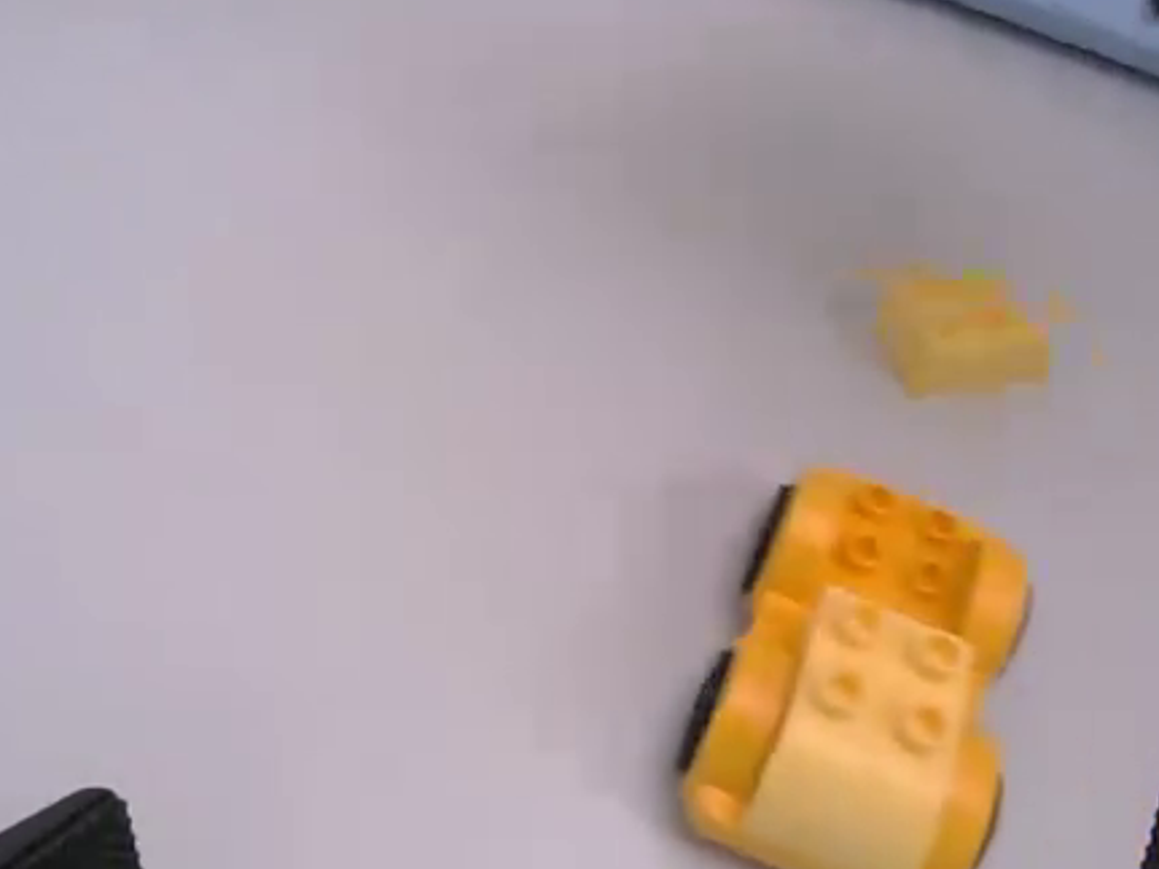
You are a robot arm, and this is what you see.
**Question:** Suppose the gripper picks items starting from the bottom of the frame and working up. Which of the small yellow block at (958,329) or the car does it pick second?
**Answer:** the small yellow block

**Question:** A shout from the camera bounces off each object. Which of the car or the small yellow block at (958,329) sends its echo back slower?
**Answer:** the small yellow block

**Question:** Where, right or left, would the car be in a top-bottom flipped copy of the picture?
**Answer:** right

**Question:** For an observer way out past the car and the small yellow block at (958,329), facing the camera, which would be the foreground object, the small yellow block at (958,329) or the car?
**Answer:** the small yellow block

